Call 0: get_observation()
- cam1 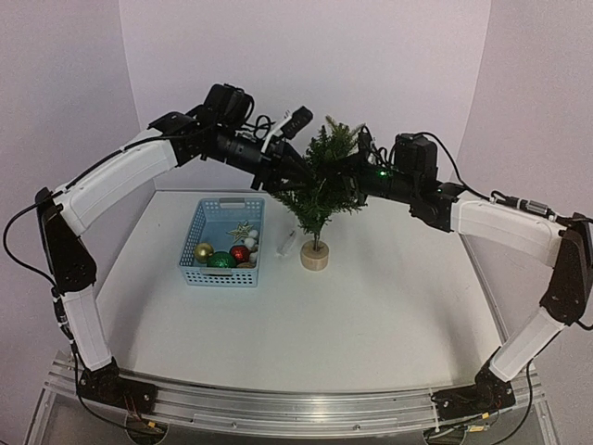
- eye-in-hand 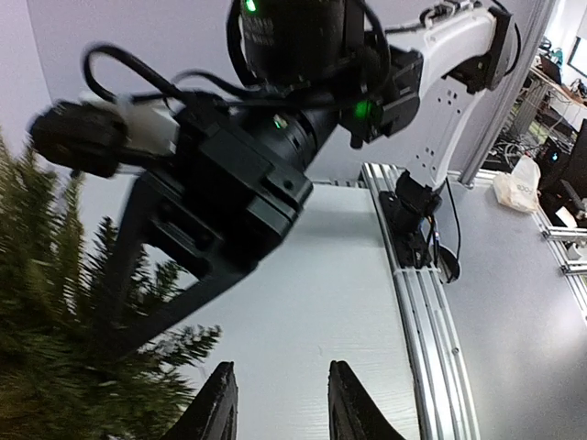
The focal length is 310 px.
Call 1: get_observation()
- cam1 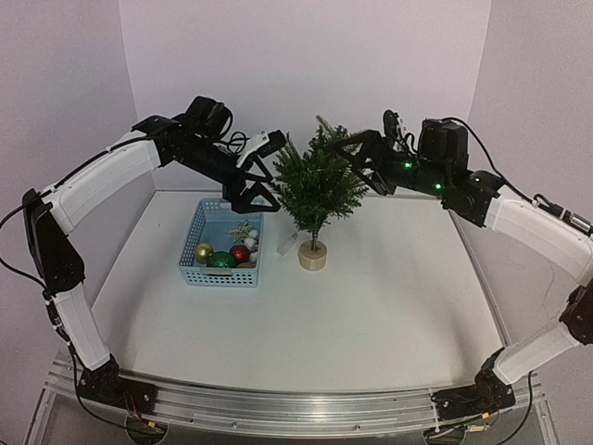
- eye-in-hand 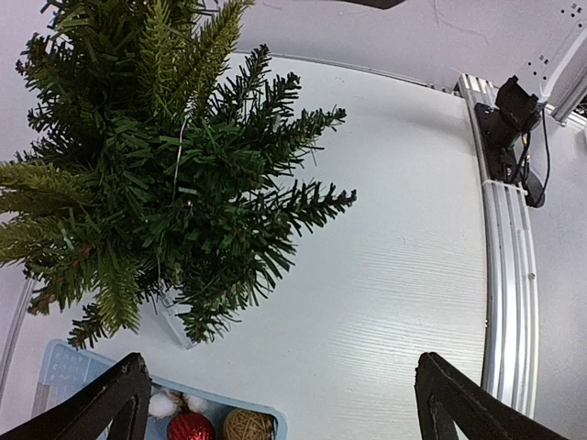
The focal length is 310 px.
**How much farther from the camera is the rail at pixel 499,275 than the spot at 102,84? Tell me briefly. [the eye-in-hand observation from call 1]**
It's 28 cm farther away.

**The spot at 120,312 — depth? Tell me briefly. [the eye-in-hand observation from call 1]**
I'd say 11 cm.

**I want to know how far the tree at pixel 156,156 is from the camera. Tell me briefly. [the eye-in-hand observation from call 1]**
I'd say 12 cm.

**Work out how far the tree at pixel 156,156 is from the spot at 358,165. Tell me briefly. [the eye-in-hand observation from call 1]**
I get 42 cm.

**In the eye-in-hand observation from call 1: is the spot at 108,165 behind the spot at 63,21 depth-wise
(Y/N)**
Y

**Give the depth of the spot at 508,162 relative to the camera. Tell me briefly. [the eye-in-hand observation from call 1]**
About 48 cm.

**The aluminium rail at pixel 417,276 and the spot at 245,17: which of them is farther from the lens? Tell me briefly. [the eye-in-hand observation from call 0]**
The aluminium rail at pixel 417,276.

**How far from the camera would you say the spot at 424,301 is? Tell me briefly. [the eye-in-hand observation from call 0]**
It's 51 cm away.

